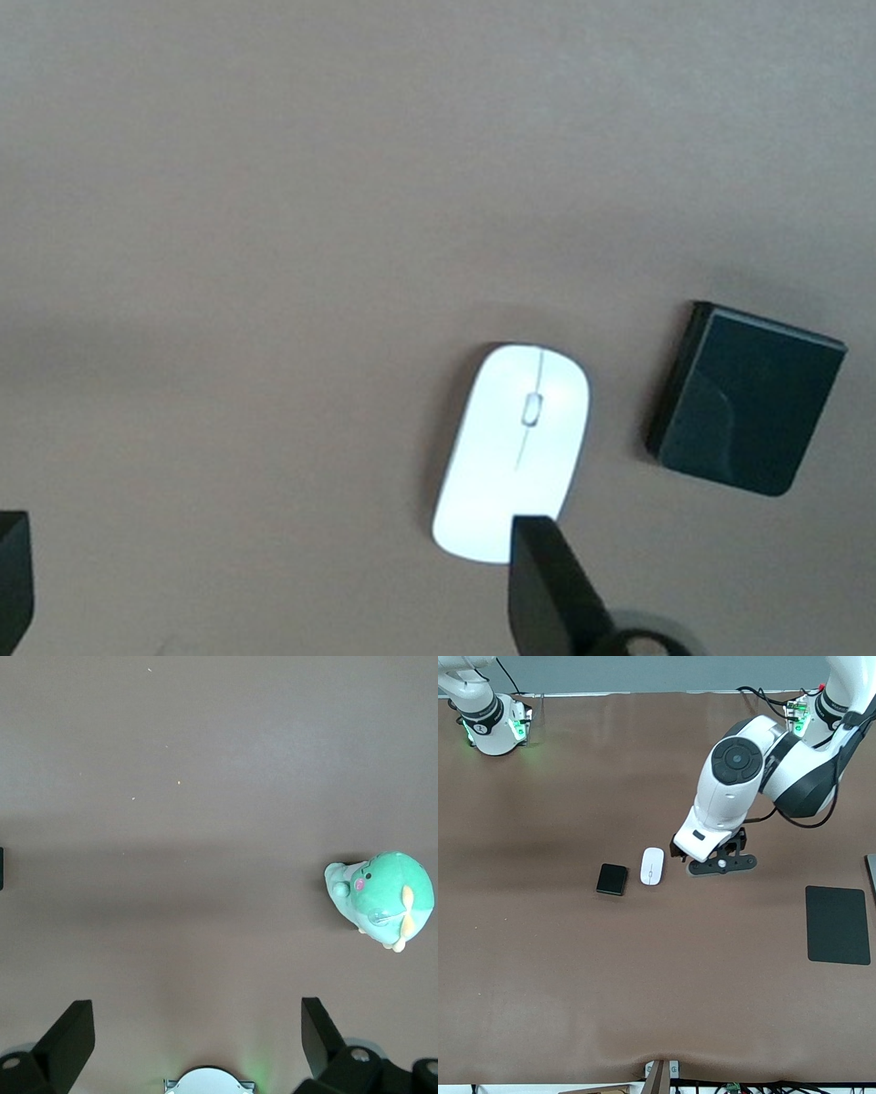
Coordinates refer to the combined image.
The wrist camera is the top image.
L/R offset to the phone at [747, 399] from the tips? Use a full sentence.
Answer:
The TCP must translate sideways to align with the phone at [747, 399], by 21.5 cm to the right.
L/R offset to the mouse at [513, 445] from the tips? Use a full sentence.
Answer:
The TCP must translate sideways to align with the mouse at [513, 445], by 9.9 cm to the right.
From where this photo was taken, how far away is the mouse at [513, 445]? Use a full sentence.
Answer:
The estimated depth of the mouse at [513, 445] from the camera is 37.8 cm.
Would the hand remain short of the phone at [747, 399] following a 50 cm forward move along its axis? Yes or no?
Answer:
no
